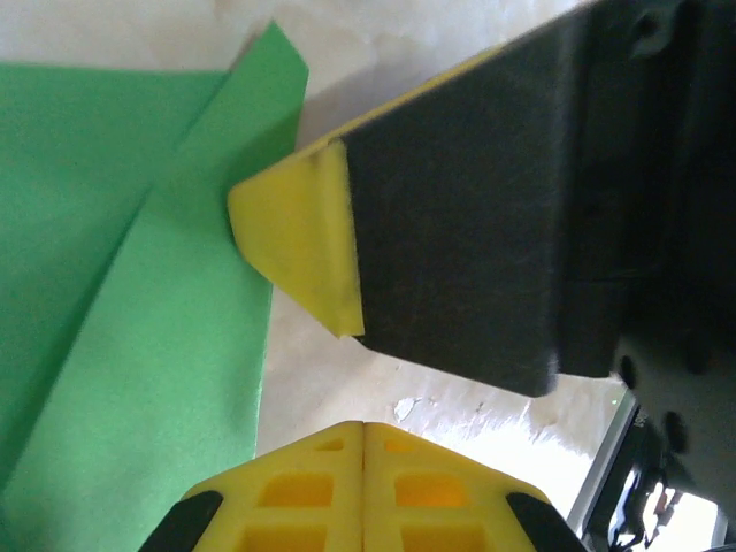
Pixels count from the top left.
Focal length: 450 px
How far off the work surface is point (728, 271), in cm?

It's 8.3 cm up.

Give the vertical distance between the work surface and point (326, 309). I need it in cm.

Its height is 3.1 cm.

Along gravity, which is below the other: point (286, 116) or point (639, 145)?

Point (286, 116) is lower.

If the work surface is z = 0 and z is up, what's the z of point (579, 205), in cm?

It's 6.4 cm up.

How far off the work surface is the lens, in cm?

It's 9.4 cm up.

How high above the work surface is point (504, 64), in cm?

It's 6.2 cm up.

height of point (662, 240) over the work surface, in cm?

It's 7.4 cm up.

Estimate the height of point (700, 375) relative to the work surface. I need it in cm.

Its height is 8.0 cm.

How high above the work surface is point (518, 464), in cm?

Its height is 0.0 cm.

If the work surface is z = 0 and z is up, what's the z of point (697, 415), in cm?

Its height is 8.0 cm.

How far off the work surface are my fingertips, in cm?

The tips are 2.7 cm up.

